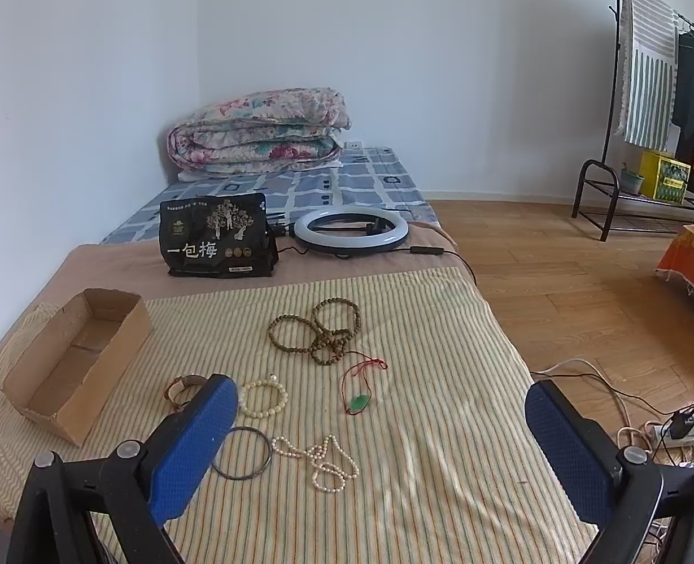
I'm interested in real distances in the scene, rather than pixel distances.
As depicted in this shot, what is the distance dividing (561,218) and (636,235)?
0.518m

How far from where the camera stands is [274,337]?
48.4cm

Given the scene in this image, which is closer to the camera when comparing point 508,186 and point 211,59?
point 211,59

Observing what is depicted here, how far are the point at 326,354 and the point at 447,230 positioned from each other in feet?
4.139

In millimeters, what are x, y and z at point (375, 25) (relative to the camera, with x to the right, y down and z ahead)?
(113, -1269, 1381)

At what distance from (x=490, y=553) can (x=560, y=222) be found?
1.865m

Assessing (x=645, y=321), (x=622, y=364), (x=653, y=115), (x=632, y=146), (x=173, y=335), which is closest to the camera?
(x=173, y=335)

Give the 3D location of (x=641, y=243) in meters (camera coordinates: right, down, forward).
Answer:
(1.648, -0.214, 1.434)

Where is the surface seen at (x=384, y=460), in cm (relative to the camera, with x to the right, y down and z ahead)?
(3.5, 18.3, 32.4)

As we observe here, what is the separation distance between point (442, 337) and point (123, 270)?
683 mm

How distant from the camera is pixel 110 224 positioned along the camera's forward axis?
3.063 feet

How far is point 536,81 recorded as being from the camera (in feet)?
4.893

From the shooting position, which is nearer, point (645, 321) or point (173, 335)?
point (173, 335)

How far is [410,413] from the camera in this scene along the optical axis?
372 millimetres

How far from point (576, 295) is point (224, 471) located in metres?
1.254

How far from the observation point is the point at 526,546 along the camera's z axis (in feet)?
0.714

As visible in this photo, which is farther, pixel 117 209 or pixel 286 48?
pixel 286 48

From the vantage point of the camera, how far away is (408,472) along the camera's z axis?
1.020 ft

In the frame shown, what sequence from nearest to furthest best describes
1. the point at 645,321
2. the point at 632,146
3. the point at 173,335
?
the point at 173,335 → the point at 645,321 → the point at 632,146

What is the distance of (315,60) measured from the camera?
148.0 cm

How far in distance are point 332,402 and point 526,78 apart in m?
1.940

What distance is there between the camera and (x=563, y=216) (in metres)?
1.727

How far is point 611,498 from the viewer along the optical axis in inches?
1.90
